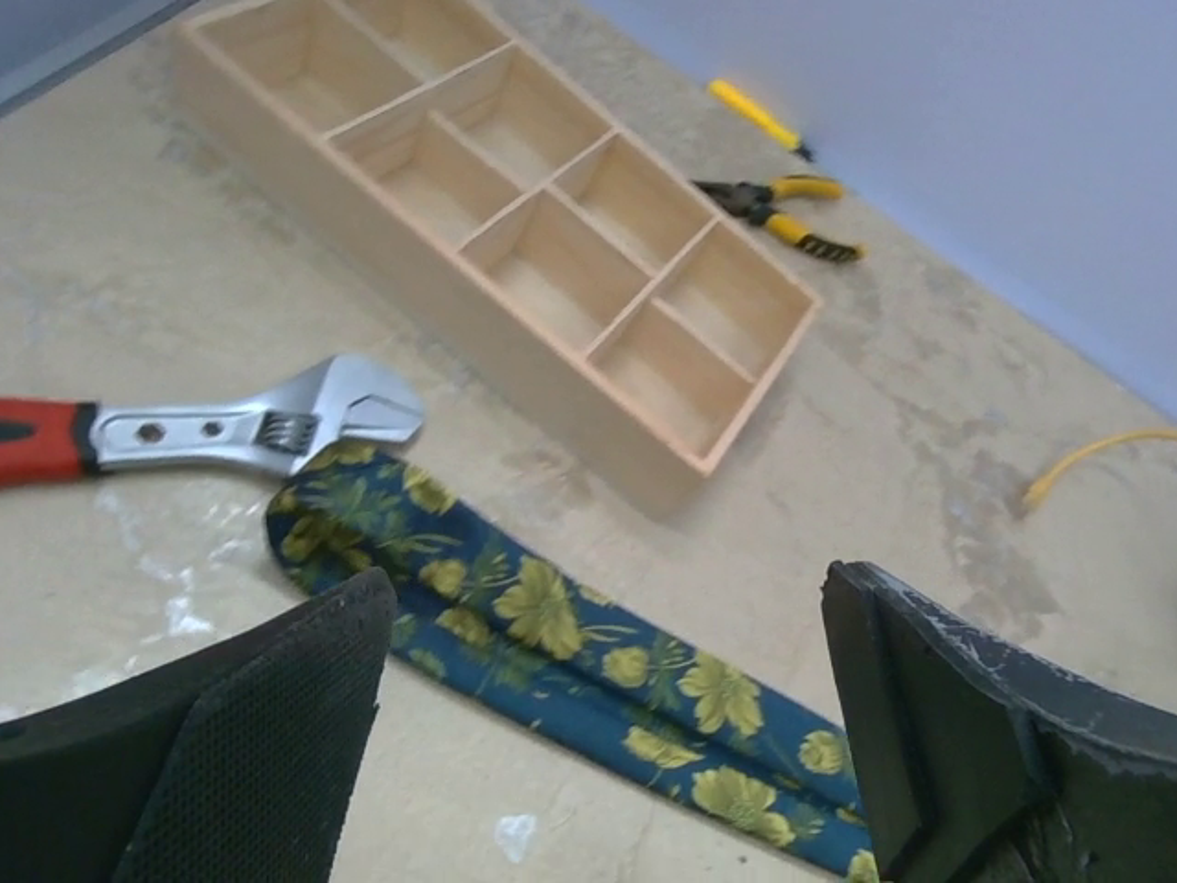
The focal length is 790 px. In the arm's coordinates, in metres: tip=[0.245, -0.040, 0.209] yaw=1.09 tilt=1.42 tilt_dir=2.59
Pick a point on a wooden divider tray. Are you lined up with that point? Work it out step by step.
Wooden divider tray: pixel (405, 124)
Where the gripper would land, going straight down: (406, 770)
Offset right in the image ≈ -0.062 m
Offset up in the image ≈ 0.292 m
Image right, in the arm's axes = (cos(yaw), sin(yaw)) = (cos(1.09), sin(1.09)) = (0.462, 0.887)
Image up, in the arm's axes = (-sin(yaw), cos(yaw)) = (-0.887, 0.462)
Move = offset right * image right + offset up * image up = -0.062 * (0.462, 0.887) + 0.292 * (-0.887, 0.462) = (-0.288, 0.080) m
Target = tip + move = (0.245, -0.040) + (-0.288, 0.080) = (-0.043, 0.040) m
Length of the move = sqrt((-0.288)^2 + 0.080^2) = 0.299 m
Lined up (within 0.02 m)? 0.299 >= 0.02, so no
